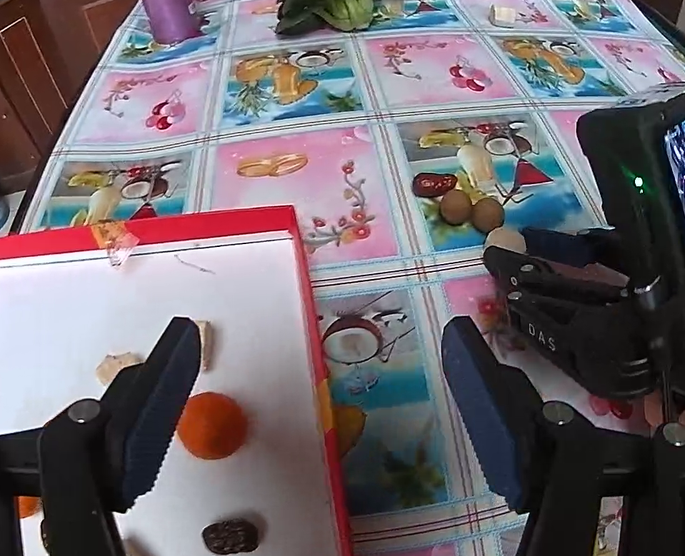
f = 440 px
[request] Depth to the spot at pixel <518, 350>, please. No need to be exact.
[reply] Around 24 centimeters.
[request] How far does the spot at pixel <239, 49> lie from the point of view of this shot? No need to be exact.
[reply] The camera is 42 centimeters from the spot at pixel <239, 49>.
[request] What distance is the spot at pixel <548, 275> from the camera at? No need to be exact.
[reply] The spot at pixel <548, 275> sits about 20 centimeters away.
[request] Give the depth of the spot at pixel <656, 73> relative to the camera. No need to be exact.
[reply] Its depth is about 39 centimeters.
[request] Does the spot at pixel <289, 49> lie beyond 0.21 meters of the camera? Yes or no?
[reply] Yes
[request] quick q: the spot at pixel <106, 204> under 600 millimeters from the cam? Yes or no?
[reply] Yes
